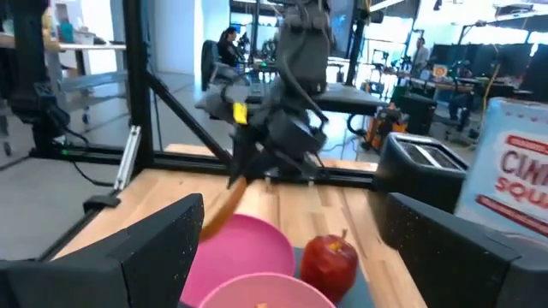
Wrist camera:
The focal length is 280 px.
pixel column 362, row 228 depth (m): 0.5
